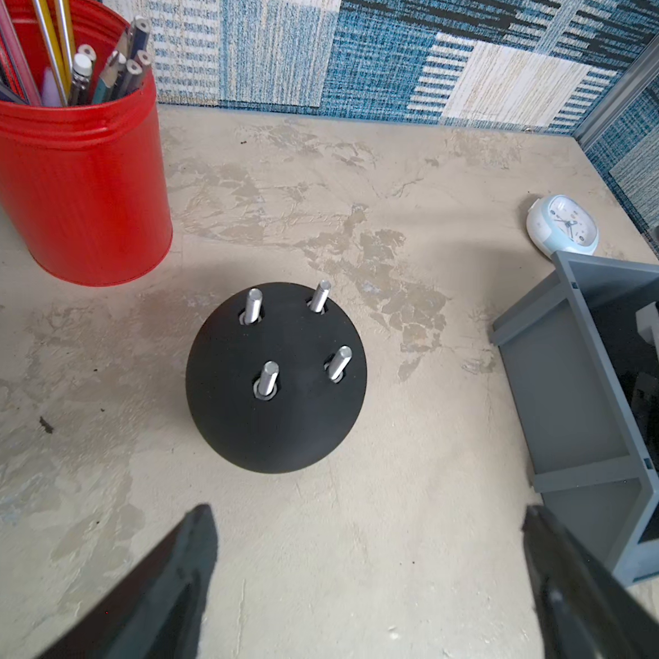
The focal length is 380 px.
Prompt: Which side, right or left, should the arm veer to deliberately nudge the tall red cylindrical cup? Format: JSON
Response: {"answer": "left"}

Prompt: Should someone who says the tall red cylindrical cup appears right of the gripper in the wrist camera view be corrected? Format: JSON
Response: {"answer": "yes"}

